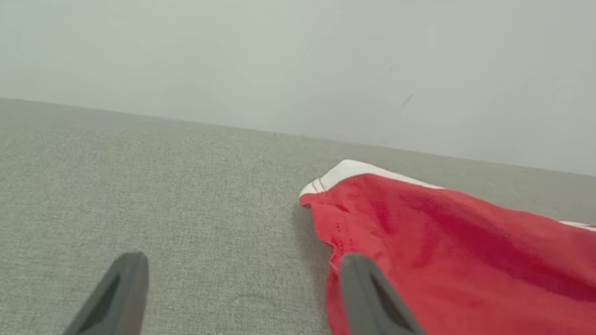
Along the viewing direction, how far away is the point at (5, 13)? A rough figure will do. approximately 54 centimeters
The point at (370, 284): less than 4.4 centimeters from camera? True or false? false
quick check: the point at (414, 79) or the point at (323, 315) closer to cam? the point at (323, 315)
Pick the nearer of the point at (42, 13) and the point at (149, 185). the point at (149, 185)
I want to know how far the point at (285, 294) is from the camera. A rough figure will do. approximately 24 centimeters
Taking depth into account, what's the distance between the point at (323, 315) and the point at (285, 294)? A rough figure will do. approximately 2 centimeters
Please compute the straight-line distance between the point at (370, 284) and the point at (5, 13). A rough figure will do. approximately 59 centimeters
